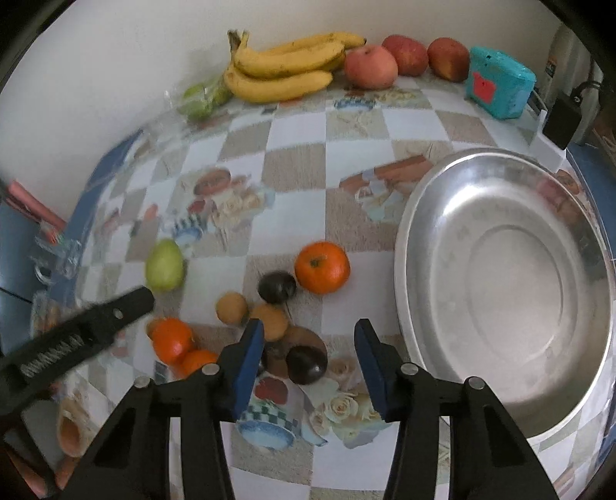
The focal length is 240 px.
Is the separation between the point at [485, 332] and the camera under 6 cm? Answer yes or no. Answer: No.
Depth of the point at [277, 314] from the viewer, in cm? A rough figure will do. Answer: ~15 cm.
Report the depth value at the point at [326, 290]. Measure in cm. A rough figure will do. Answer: ~15 cm.
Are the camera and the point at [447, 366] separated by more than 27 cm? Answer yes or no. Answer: No.
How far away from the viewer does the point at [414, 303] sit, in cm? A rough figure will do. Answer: ~13 cm.
